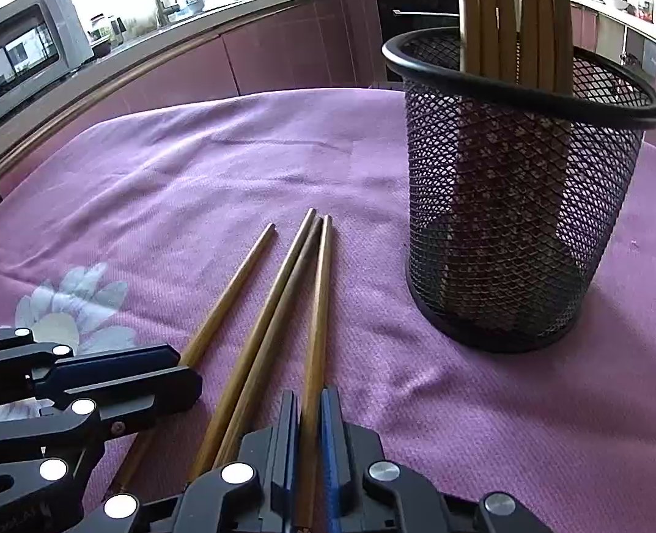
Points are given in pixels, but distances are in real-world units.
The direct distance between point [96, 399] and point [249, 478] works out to 6.4 centimetres.
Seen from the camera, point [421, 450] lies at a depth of 10.8 centimetres.
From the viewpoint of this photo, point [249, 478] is 7.1 centimetres away.
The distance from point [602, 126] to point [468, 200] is 4.6 centimetres.
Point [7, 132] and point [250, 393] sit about 63.5 centimetres from each other.
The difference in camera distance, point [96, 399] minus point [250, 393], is -2.8 centimetres.
